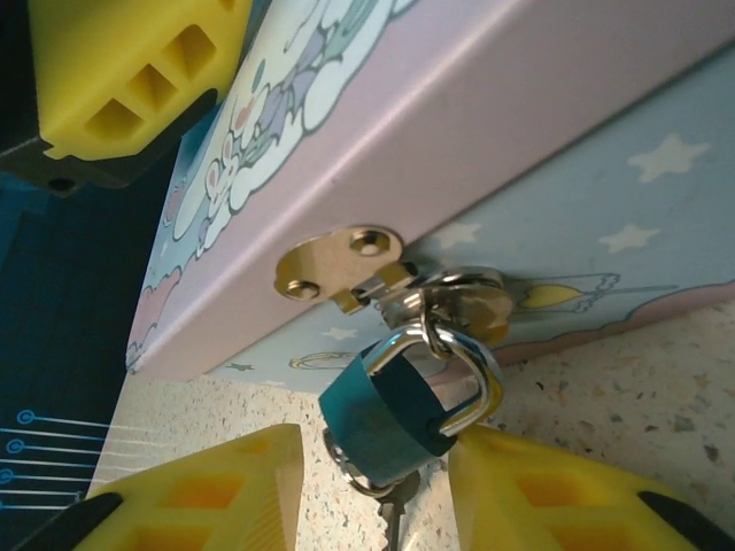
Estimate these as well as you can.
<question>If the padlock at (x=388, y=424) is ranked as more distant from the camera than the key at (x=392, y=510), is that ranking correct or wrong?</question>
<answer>Wrong.</answer>
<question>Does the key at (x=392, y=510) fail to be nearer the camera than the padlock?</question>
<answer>Yes.</answer>
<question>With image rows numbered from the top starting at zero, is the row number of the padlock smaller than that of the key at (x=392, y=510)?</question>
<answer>Yes.</answer>
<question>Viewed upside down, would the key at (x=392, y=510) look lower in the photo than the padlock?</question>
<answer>No.</answer>
